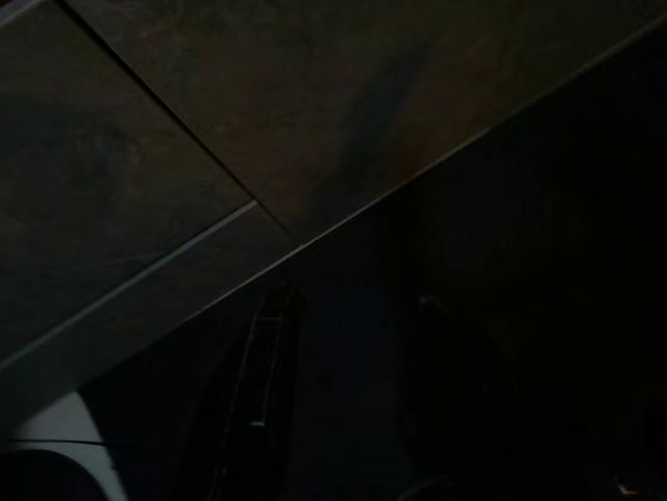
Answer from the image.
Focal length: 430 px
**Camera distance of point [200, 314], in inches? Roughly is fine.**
27 inches, roughly.

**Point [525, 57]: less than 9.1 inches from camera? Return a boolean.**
false

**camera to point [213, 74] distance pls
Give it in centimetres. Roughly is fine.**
I'd estimate 24 centimetres.

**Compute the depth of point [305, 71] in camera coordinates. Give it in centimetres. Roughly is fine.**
28 centimetres from the camera.

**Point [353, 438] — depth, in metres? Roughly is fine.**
0.63 metres, roughly.

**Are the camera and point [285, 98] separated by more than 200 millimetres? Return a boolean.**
true

